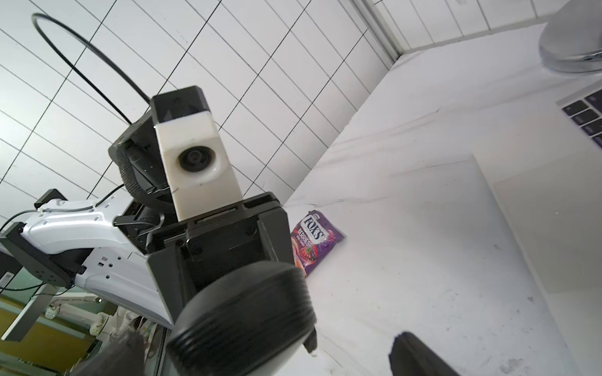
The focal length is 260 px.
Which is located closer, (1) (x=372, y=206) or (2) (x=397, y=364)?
(2) (x=397, y=364)

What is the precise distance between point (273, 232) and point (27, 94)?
2.498 ft

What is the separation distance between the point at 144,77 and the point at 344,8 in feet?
1.822

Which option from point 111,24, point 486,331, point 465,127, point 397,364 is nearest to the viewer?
point 397,364

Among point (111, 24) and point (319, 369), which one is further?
point (111, 24)

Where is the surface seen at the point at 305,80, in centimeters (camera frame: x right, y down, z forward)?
(0.5, -28.4, 75.6)

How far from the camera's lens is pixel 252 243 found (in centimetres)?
17.9

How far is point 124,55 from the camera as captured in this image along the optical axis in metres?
0.585

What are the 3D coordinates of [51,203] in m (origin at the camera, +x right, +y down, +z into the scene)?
(-0.392, 0.022, 0.356)

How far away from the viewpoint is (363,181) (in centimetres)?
57.4

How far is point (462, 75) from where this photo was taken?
0.549m

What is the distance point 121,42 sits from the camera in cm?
57.8

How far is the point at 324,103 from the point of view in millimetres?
792

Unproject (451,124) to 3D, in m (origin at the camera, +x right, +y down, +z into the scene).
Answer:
(0.257, -0.102, 0.494)

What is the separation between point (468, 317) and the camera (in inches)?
11.99

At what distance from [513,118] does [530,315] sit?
26.4cm

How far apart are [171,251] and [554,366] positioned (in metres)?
0.324

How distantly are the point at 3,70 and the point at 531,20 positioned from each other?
3.499 feet

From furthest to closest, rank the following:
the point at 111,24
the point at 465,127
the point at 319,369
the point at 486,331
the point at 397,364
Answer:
the point at 111,24
the point at 465,127
the point at 319,369
the point at 486,331
the point at 397,364

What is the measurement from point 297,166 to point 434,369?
0.751 metres

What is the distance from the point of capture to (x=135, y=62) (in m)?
0.596

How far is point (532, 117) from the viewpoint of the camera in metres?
0.398

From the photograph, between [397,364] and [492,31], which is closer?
[397,364]
